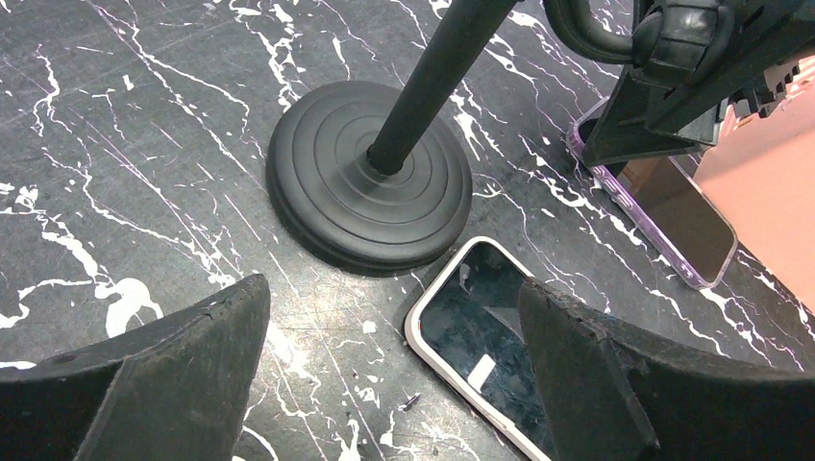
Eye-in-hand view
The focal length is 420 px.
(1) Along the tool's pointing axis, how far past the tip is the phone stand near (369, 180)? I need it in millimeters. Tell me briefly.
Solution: Something like 72 millimetres.
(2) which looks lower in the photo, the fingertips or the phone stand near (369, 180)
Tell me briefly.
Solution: In the photo, the fingertips appear lower than the phone stand near (369, 180).
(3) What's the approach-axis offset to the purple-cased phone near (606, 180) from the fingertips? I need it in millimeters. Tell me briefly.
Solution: Estimated 138 millimetres.
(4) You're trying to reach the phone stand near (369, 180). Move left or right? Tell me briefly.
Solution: I'd say left.
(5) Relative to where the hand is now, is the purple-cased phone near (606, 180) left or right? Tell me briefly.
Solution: Should be right.
